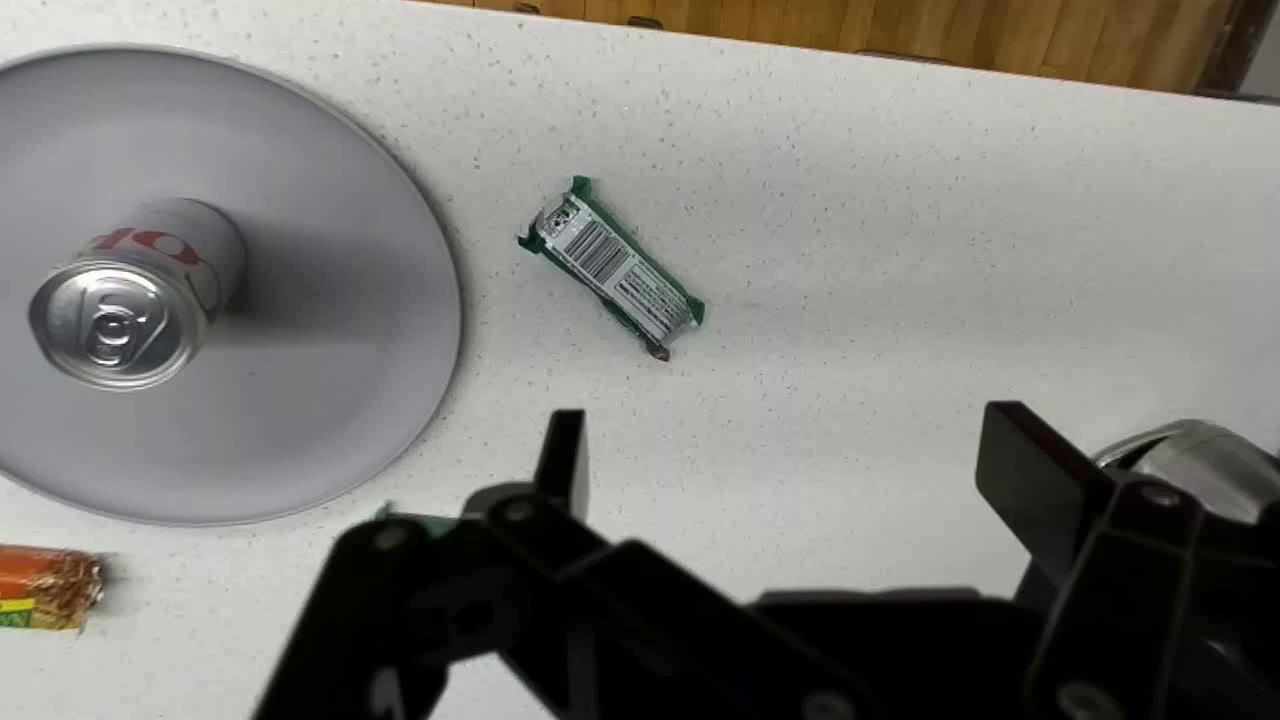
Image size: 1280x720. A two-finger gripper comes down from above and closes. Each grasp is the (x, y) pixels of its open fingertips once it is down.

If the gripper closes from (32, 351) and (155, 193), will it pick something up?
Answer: Yes

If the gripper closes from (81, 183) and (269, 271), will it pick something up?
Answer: No

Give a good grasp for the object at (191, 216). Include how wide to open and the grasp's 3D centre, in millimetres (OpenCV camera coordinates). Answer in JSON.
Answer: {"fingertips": [[41, 240], [226, 352]], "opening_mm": 77, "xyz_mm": [-212, -22, 305]}

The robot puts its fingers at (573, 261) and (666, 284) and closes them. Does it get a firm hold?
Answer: No

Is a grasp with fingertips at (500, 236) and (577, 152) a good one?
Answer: No

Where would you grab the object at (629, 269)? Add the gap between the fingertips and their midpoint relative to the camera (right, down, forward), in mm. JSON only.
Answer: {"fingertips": [[586, 309], [656, 236]], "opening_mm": 61, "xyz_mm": [-16, -48, 444]}

